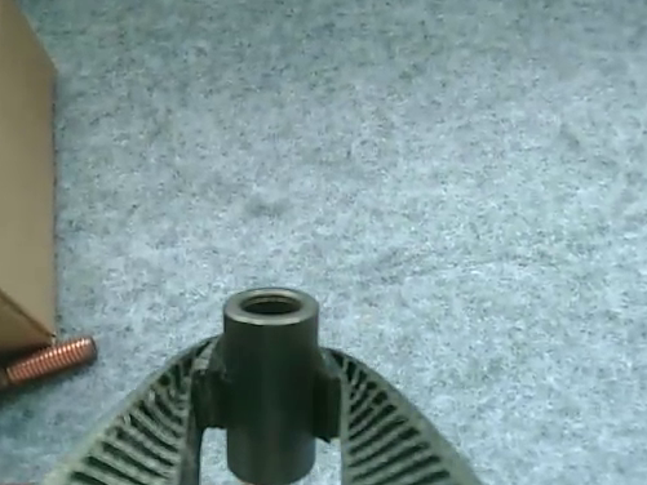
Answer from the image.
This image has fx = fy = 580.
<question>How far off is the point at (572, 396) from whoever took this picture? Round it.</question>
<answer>The depth is 19 centimetres.</answer>
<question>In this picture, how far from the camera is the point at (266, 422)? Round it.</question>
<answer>It's 11 centimetres away.</answer>
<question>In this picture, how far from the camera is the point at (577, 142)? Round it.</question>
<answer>It's 24 centimetres away.</answer>
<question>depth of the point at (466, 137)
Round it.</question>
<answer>The point at (466, 137) sits about 24 centimetres away.</answer>
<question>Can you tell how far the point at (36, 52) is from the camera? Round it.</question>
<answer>It's 25 centimetres away.</answer>
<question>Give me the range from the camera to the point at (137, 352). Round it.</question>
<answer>20 centimetres.</answer>
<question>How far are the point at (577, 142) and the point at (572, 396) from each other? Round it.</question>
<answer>11 centimetres or so.</answer>
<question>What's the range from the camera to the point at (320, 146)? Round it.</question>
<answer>24 centimetres or so.</answer>
